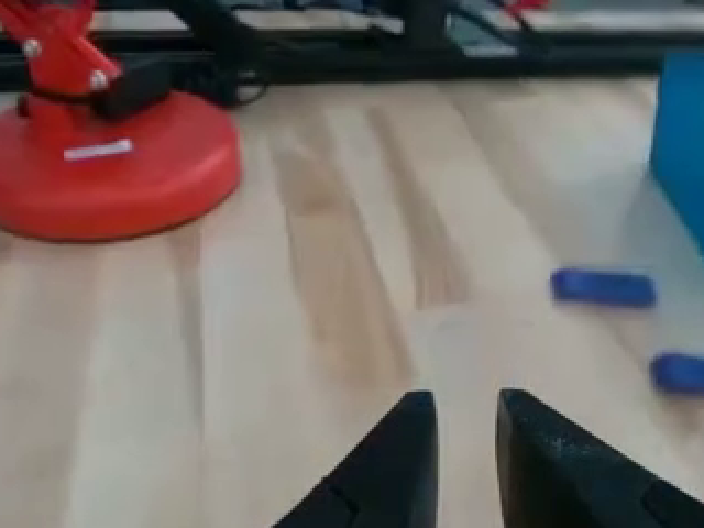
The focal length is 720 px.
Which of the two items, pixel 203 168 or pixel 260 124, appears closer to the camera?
pixel 203 168

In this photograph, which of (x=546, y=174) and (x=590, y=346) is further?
(x=546, y=174)

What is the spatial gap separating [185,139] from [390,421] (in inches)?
14.02

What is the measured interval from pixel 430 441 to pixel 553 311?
267mm

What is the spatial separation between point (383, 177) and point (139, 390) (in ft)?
0.70

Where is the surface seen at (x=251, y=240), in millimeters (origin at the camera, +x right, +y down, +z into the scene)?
(-52, -12, 386)

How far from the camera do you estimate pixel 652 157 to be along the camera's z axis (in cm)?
46.0

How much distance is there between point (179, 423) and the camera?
0.28 m

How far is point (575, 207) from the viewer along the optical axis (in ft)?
1.39

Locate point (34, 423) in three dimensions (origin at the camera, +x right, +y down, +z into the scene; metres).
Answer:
(-0.119, 0.060, 0.278)

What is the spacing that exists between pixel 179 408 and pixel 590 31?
541mm

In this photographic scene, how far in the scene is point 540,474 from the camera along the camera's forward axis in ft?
0.27

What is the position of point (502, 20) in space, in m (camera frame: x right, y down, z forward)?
(0.132, -0.211, 0.631)

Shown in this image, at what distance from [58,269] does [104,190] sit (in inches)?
1.87

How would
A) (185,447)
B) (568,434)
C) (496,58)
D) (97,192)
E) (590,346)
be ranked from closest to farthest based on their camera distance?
(568,434)
(185,447)
(590,346)
(97,192)
(496,58)

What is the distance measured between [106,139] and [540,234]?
24.4 centimetres

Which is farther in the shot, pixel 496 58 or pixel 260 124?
pixel 496 58

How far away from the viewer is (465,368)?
30.6cm

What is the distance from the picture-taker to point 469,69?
0.58m

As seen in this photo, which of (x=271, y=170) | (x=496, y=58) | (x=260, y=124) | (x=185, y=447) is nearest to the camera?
(x=185, y=447)

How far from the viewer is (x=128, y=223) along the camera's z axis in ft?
1.24

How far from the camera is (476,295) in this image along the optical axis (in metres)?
0.35

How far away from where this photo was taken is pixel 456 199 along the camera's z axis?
1.403 ft
